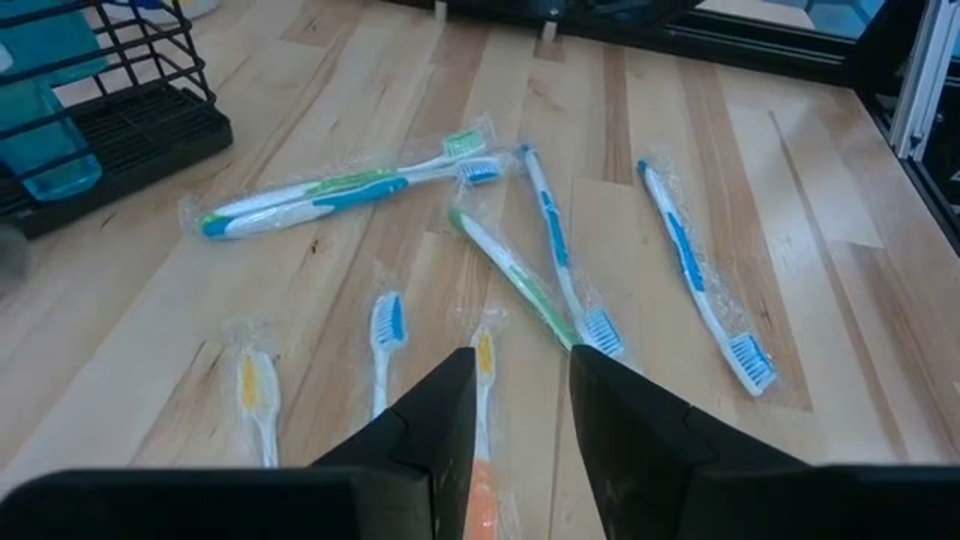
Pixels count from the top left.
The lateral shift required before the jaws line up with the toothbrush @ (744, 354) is 12.4 cm to the right.
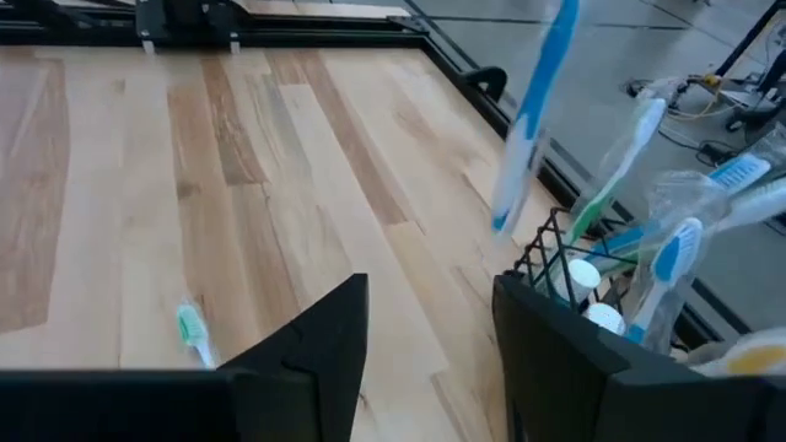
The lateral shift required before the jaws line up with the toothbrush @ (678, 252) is 11.5 cm to the right.
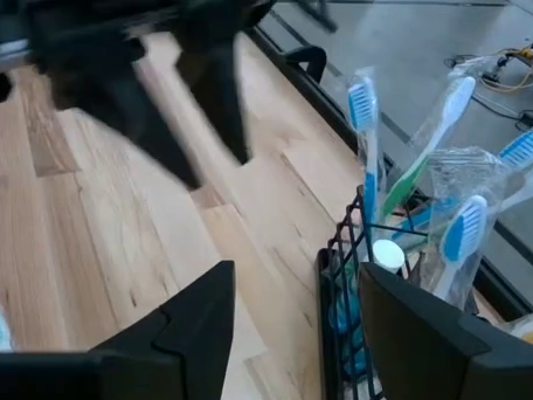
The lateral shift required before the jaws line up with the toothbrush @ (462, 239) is 7.6 cm to the right.
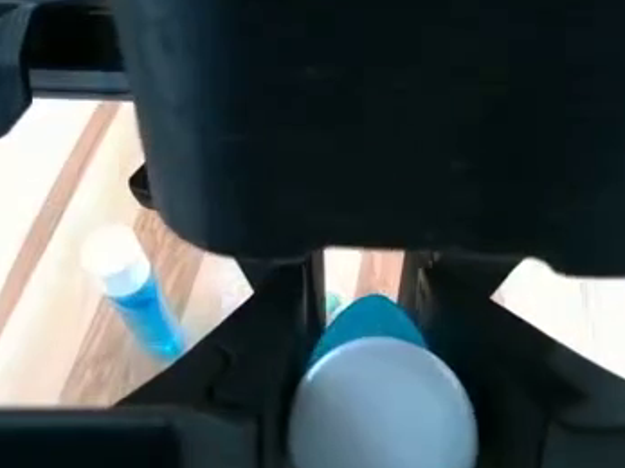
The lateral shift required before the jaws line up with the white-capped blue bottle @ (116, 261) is 8.5 cm to the left.
